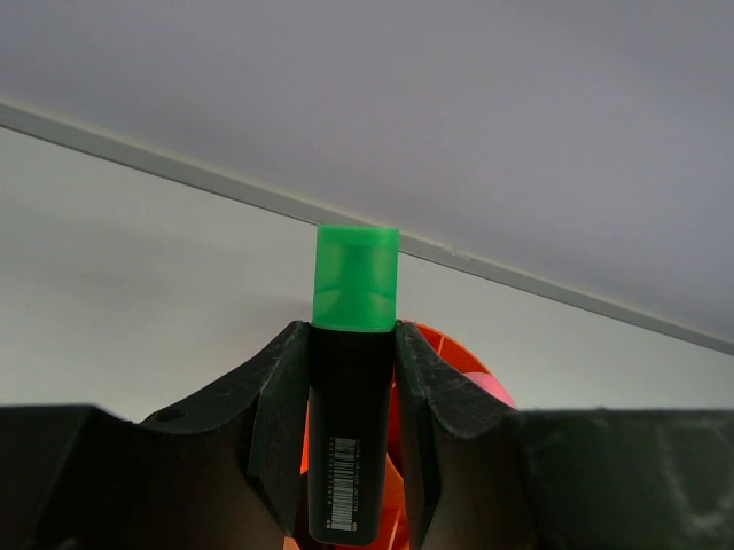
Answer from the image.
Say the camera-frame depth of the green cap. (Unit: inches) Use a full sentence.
In camera coordinates, the green cap has a depth of 5.2 inches.
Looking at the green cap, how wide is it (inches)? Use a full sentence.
For the green cap, the width is 1.0 inches.
